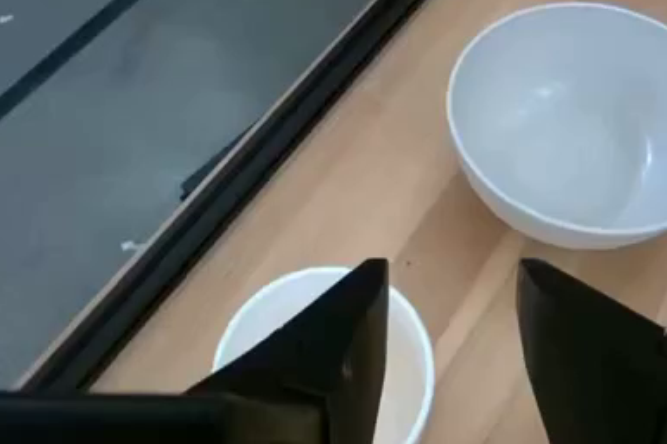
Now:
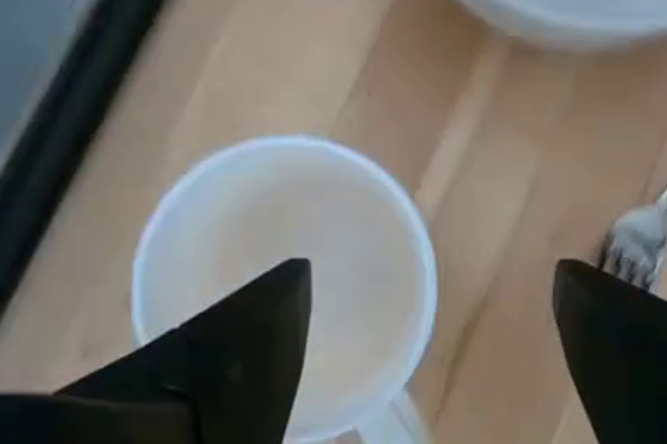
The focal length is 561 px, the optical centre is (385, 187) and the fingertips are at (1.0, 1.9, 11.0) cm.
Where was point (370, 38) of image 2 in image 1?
[414, 224]
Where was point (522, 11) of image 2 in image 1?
[529, 212]
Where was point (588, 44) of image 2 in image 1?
[583, 245]
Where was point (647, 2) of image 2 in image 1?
[627, 217]
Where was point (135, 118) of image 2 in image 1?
[229, 255]
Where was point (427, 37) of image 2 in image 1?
[459, 228]
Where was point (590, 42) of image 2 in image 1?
[585, 243]
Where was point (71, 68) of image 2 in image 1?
[195, 212]
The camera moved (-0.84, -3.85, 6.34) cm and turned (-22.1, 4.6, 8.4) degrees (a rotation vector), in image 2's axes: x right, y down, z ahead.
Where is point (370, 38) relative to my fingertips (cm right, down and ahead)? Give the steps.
In image 1: (414, 224)
Lens distortion: small
With the camera's turn undone = (414, 224) rotated by (22.1, -4.6, -8.4) degrees = (358, 0)
Parallax in y = 0 - 38 = -38 px
Pixels from centre = 0 - 187 = -187 px
Depth = (focal length · move down - pixels from centre · move ahead) / parallax = (561 · (-3.85) - (-187) · 6.34) / (-38) = (-2159.85 - (-1185.58)) / (-38) = -974.27 / (-38) = 25.6 cm
Right of the camera = (x - centre x) · depth / focal length = (370 - 385) · 25.6 / 561 = -0.7 cm
Down from the camera = (y - centre y) · depth / focal length = (38 - 187) · 25.6 / 561 = -6.8 cm
From the fingertips = (right, down, depth) - fingertips = (-0.7, -6.8, 25.6) - (1.0, 1.9, 11.0) = (-1.7, -8.7, 14.6) cm
Between the fingers? no
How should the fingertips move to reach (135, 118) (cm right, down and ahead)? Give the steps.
In image 1: (229, 255)
Lens distortion: small
With the camera's turn undone = (229, 255) rotated by (22.1, -4.6, -8.4) degrees = (171, 62)
Parallax in y = 62 - 118 = -56 px
Pixels from centre = 62 - 187 = -125 px
Depth = (focal length · move down - pixels from centre · move ahead) / parallax = (561 · (-3.85) - (-125) · 6.34) / (-56) = (-2159.85 - (-792.5)) / (-56) = -1367.35 / (-56) = 24.4 cm
Right of the camera = (x - centre x) · depth / focal length = (135 - 385) · 24.4 / 561 = -10.9 cm
Down from the camera = (y - centre y) · depth / focal length = (118 - 187) · 24.4 / 561 = -3.0 cm
From the fingertips = (right, down, depth) - fingertips = (-10.9, -3.0, 24.4) - (1.0, 1.9, 11.0) = (-11.9, -4.9, 13.4) cm
Between the fingers? no
